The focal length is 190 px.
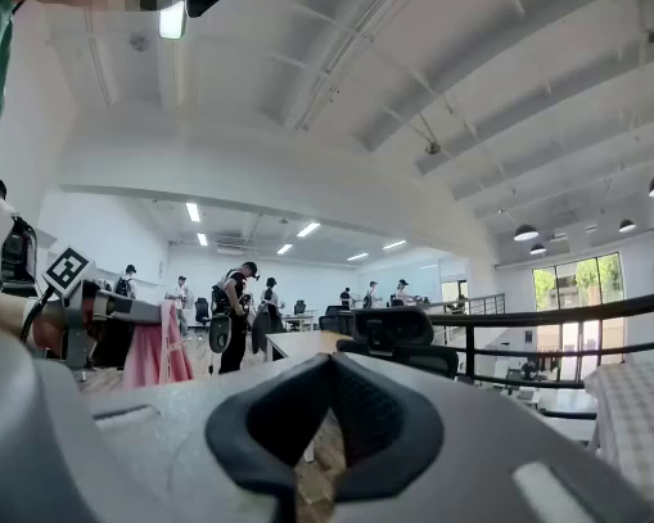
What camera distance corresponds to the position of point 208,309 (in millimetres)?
6477

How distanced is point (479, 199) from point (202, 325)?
32.556 ft

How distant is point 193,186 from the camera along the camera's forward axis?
5.792 feet

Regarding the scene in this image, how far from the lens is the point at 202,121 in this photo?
186.3 cm

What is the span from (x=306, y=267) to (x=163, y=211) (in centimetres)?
498.4

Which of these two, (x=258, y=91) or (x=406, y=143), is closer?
(x=258, y=91)

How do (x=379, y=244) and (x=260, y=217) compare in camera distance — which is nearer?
(x=260, y=217)

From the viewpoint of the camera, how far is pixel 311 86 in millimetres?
1784

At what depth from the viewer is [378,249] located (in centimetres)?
649.7

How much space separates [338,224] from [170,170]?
7.204 ft

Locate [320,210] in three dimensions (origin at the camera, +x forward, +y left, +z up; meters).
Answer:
(2.453, 0.085, 0.665)

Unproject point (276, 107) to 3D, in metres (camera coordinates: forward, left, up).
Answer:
(2.184, 0.697, 2.102)

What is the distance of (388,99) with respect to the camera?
2.161 meters

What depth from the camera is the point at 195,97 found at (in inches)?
68.74

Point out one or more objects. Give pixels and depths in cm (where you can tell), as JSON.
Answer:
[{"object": "hanging garment", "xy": [157, 360]}, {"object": "chair", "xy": [392, 328], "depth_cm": 69.6}]

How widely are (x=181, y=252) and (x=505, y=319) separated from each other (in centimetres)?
829.6

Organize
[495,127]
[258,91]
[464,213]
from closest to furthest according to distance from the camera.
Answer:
[258,91]
[495,127]
[464,213]

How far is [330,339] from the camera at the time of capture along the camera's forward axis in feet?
6.469
